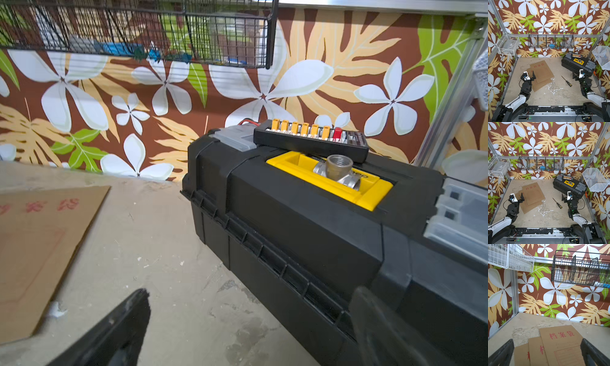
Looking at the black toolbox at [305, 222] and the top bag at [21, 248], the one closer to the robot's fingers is the black toolbox.
